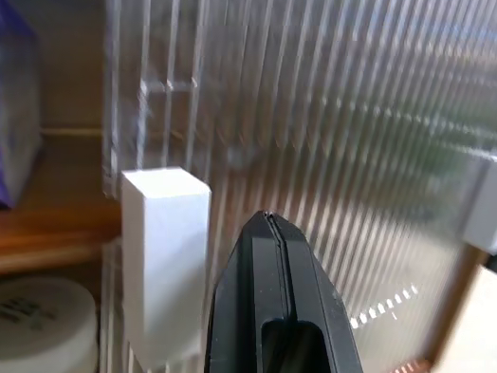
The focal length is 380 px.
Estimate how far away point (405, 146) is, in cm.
18.7
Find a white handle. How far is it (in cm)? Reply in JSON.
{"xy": [164, 260], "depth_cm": 8.7}
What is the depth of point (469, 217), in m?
0.247
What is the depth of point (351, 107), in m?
0.158
